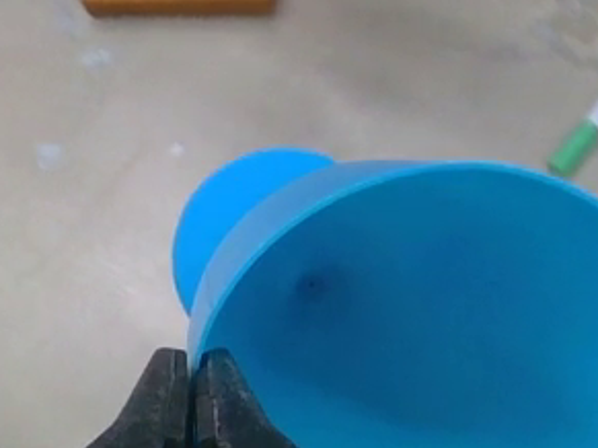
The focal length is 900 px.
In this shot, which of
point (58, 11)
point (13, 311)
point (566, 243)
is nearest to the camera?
point (566, 243)

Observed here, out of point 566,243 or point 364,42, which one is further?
point 364,42

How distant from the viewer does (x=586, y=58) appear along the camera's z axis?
511 millimetres

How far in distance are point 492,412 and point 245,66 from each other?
1.280 feet

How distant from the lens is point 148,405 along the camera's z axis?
0.11m

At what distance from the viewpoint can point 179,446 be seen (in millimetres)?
101

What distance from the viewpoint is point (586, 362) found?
169 mm

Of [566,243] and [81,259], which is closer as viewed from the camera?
[566,243]

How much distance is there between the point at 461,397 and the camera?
18.6 cm

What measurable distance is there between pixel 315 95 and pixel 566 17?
0.14 meters

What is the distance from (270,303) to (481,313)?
0.04 m

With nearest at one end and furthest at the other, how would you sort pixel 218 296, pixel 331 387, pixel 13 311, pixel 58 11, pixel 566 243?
1. pixel 218 296
2. pixel 566 243
3. pixel 331 387
4. pixel 13 311
5. pixel 58 11

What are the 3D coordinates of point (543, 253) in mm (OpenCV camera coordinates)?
(44, 6, 167)

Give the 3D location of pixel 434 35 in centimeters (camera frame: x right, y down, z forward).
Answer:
(7.6, -10.7, 52.9)

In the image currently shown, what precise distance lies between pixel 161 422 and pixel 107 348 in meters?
0.41

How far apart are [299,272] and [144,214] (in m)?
0.34

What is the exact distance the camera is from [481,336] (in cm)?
18.3

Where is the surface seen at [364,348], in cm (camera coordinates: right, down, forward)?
(1.4, 2.7, 19.6)

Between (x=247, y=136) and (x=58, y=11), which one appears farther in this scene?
(x=58, y=11)

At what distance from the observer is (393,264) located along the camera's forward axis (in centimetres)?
19.0

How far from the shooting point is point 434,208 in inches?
6.89

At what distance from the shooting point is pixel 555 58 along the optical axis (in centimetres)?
51.4

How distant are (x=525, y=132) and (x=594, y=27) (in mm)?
72
